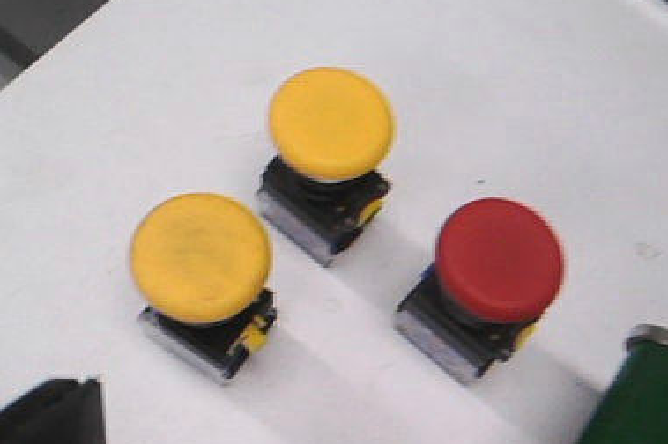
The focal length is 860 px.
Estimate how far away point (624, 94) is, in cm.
36.8
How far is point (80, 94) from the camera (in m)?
0.330
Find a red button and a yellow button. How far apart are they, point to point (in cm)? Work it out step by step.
Red button: pixel (501, 263), depth ≈ 24.5 cm
Yellow button: pixel (200, 249), depth ≈ 23.5 cm
Gap across the image ≈ 8.3 cm
Depth gap = 24.5 - 23.5 = 1.0 cm
Straight-line distance = √(gap across the image² + depth gap²) = √(8.3² + 1.0²) = 8.4 cm
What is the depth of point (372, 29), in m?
0.363
